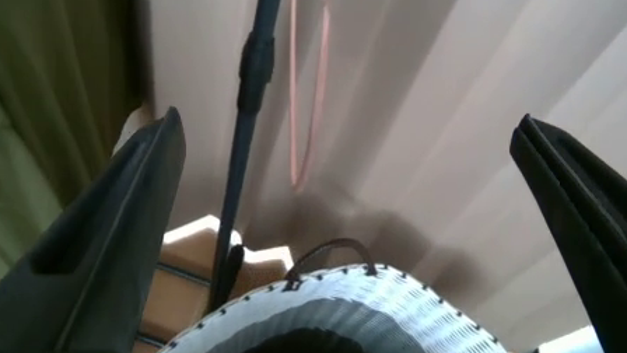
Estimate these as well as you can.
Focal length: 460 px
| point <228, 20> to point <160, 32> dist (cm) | 10.2 |
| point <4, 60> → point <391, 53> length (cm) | 44.8 |
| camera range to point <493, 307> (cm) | 107.3 |
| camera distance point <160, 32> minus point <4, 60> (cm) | 35.0 |
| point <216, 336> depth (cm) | 70.6 |
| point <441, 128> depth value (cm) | 68.8 |
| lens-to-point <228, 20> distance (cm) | 64.6 |
